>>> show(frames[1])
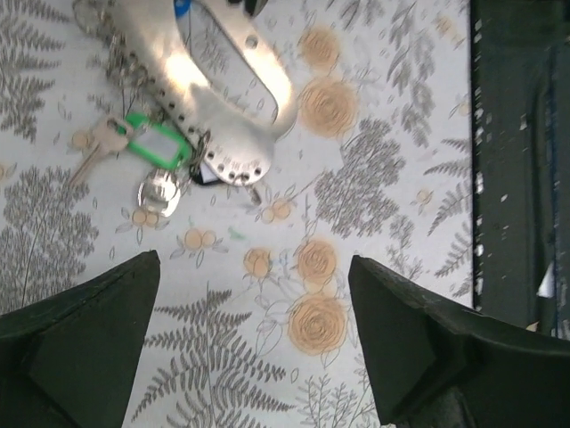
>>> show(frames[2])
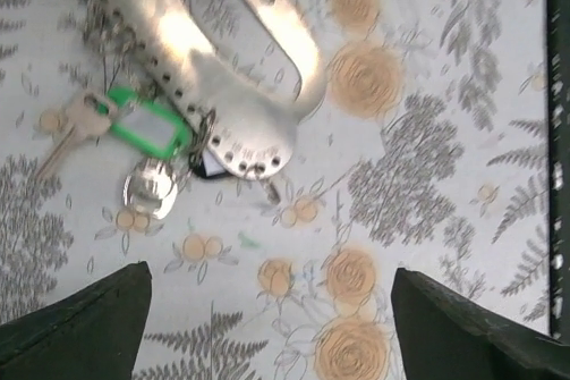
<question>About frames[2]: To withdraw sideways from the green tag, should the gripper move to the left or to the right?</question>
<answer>right</answer>
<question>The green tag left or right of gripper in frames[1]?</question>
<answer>left</answer>
